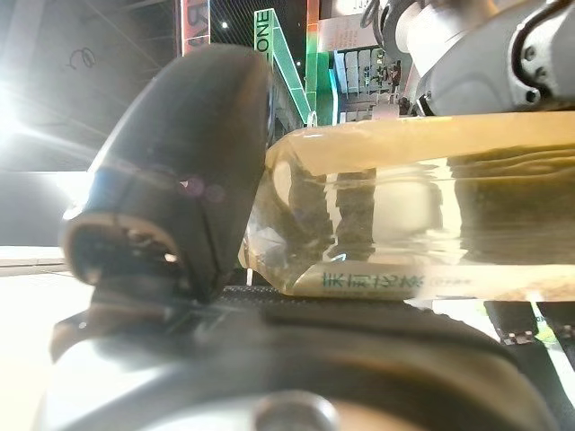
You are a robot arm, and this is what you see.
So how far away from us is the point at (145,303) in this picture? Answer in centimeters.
Roughly 5.5 centimeters from the viewpoint.
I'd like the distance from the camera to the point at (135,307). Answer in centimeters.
Roughly 5.5 centimeters from the viewpoint.
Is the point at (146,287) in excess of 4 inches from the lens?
nope
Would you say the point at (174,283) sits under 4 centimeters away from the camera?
nope
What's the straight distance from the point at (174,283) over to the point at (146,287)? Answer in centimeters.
Looks like 0.5 centimeters.
